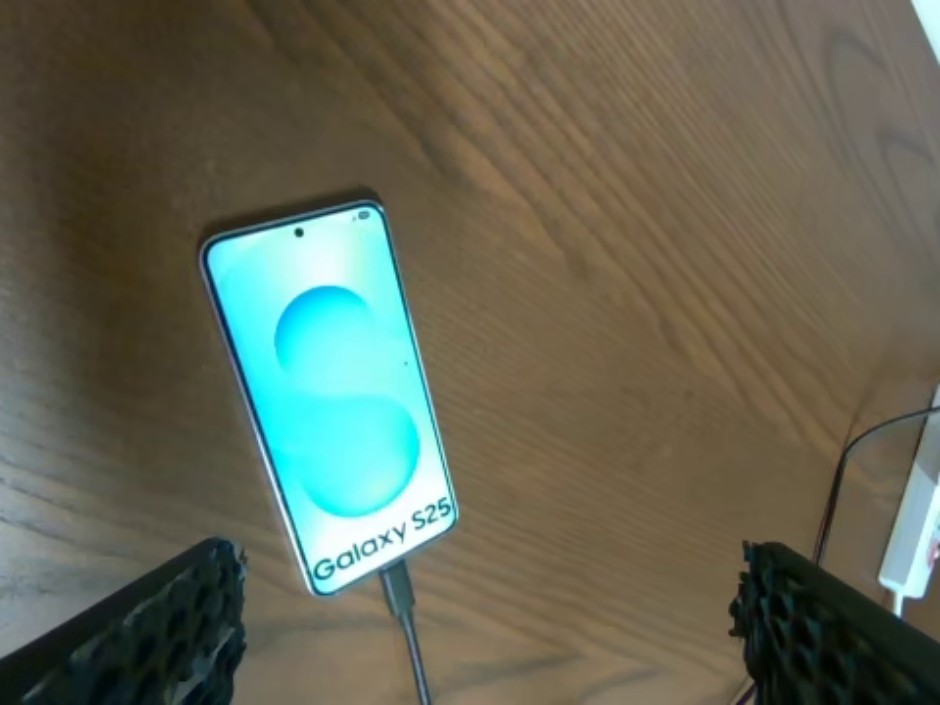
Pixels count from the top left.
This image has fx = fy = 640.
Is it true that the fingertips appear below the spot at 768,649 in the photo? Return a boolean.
False.

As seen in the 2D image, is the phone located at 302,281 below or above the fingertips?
Above.

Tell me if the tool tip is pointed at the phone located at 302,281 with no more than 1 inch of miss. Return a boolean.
False

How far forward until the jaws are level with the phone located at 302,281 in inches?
About 5.7 inches.

